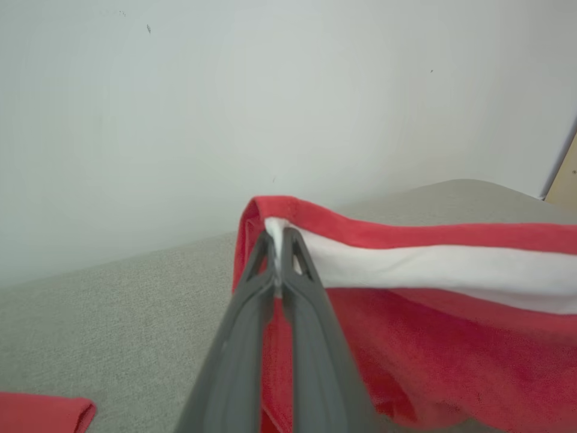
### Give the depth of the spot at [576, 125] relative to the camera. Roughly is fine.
109 centimeters.

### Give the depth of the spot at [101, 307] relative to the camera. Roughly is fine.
24 centimeters.

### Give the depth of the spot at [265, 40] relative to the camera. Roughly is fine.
43 centimeters.

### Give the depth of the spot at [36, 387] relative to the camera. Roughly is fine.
18 centimeters.

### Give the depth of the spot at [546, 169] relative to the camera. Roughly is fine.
114 centimeters.

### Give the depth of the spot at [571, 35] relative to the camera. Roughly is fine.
86 centimeters.

